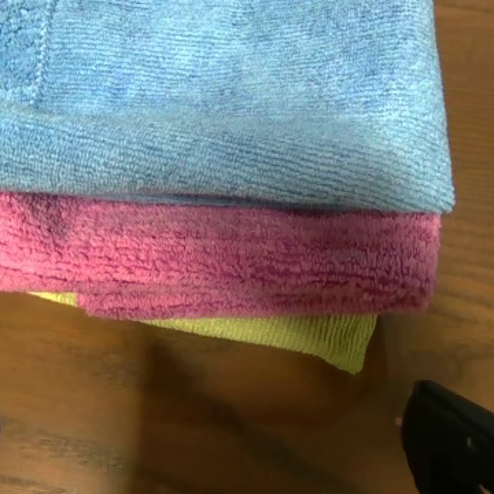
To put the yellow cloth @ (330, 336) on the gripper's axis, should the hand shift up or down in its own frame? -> Down
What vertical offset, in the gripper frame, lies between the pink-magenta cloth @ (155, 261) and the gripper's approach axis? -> Up 5 mm
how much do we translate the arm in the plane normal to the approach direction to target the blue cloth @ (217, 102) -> Right 9 mm and up 51 mm
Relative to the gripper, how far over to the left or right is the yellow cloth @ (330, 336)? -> Right 51 mm
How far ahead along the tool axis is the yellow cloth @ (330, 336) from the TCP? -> 61 mm
